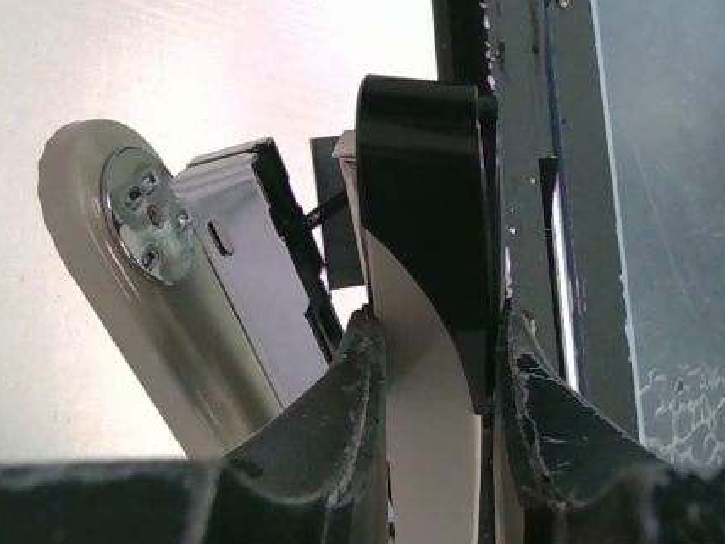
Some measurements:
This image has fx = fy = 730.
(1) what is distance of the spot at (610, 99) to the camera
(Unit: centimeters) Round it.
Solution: 48 cm.
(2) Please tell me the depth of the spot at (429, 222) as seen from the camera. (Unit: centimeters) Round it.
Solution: 13 cm.
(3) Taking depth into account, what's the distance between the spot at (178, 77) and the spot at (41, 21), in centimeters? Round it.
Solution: 5 cm.
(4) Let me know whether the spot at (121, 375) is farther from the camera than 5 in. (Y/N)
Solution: Y.
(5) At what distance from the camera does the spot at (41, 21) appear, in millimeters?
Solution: 236 mm.
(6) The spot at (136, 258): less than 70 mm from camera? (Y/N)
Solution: N.
